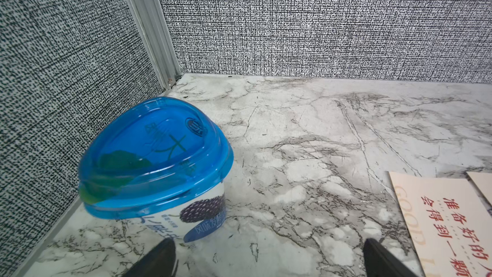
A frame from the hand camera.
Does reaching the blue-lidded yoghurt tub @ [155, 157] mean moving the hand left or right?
left
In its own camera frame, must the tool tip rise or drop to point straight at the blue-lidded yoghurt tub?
up
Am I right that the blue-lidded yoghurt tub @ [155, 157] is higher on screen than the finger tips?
yes
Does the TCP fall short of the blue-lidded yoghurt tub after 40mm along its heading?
yes
